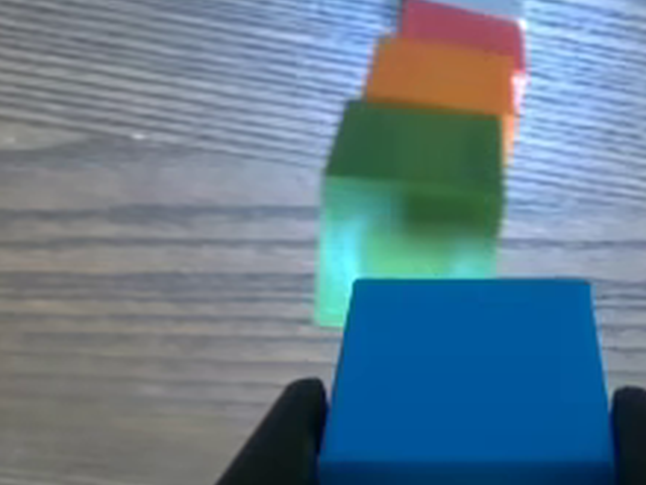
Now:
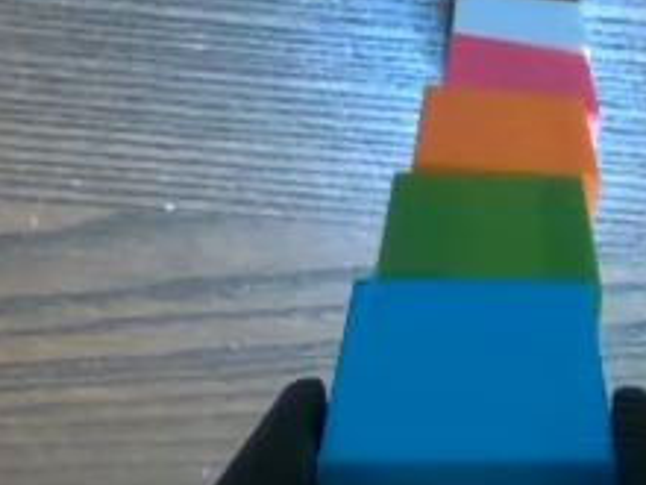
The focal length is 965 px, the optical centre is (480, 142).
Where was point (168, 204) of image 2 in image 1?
[137, 134]
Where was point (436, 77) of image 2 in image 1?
[389, 37]
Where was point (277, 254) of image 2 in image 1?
[233, 188]
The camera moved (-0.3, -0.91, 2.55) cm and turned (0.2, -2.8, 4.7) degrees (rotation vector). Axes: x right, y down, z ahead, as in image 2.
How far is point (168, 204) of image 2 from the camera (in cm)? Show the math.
Match in image 1: (137, 134)
Lens distortion: small
Corrected for the turn = (137, 134) rotated by (-0.2, 2.8, -4.7) degrees = (190, 163)
Parallax in y = 163 − 204 = -41 px
Pixels from centre = 163 − 142 = 21 px
Depth = (focal length × move down − pixels from centre × move ahead) / parallax = (965 × (-0.91) − 21 × 2.55) / (-41) = (-878.15 − 53.55) / (-41) = -931.7 / (-41) = 22.7 cm
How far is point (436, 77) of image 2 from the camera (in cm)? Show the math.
Match in image 1: (389, 37)
Lens distortion: small
Corrected for the turn = (389, 37) rotated by (-0.2, 2.8, -4.7) degrees = (428, 47)
Parallax in y = 47 − 77 = -30 px
Pixels from centre = 47 − 142 = -95 px
Depth = (focal length × move down − pixels from centre × move ahead) / parallax = (965 × (-0.91) − (-95) × 2.55) / (-30) = (-878.15 − (-242.25)) / (-30) = -635.9 / (-30) = 21.2 cm
